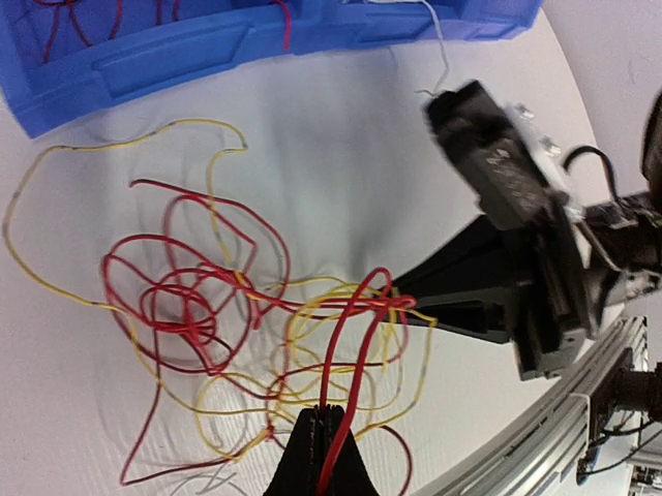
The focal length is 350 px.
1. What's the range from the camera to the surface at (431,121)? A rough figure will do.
Approx. 4 inches.
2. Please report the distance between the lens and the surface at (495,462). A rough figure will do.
Approx. 10 inches.
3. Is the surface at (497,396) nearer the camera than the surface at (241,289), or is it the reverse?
The surface at (241,289).
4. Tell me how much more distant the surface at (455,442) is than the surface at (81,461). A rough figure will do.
Approx. 4 inches.
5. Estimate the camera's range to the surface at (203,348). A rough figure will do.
Approx. 7 inches.
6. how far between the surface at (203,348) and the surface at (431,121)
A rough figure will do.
Approx. 6 inches.
